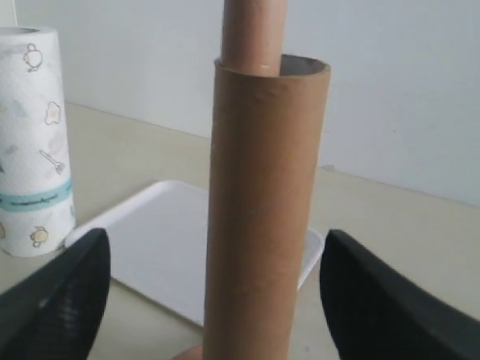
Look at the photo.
> Which way would you flick the roll near [15, 62], right or left from the camera's view, to widen its gap to the cardboard tube near [267, 118]?
Left.
> To close the gap between the roll near [15, 62] and the cardboard tube near [267, 118] by moving only the cardboard tube near [267, 118], which way should the arm slide it in the image, right or left?
Left.
> With focus locked on the cardboard tube near [267, 118], does the roll near [15, 62] sit behind the focus or in front of the focus?
Behind the focus.
> Would the roll near [15, 62] need a longer hook than the cardboard tube near [267, 118] to pull it in to the camera?
Yes.
